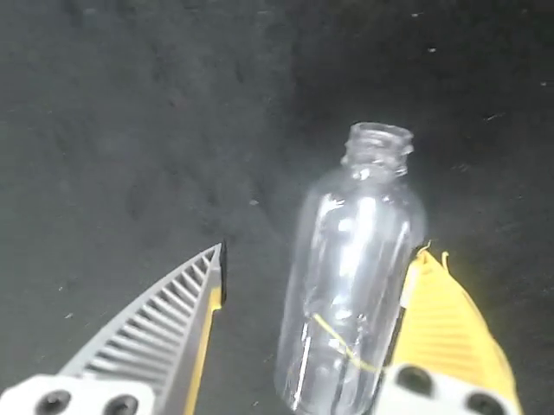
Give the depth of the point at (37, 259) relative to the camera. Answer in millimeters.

225 millimeters

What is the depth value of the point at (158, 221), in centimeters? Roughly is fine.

19 centimeters

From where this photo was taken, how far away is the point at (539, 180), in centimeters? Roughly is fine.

13 centimeters

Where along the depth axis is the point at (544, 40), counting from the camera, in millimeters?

118 millimeters

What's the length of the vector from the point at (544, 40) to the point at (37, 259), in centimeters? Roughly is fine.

25 centimeters

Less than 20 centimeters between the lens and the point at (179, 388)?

yes

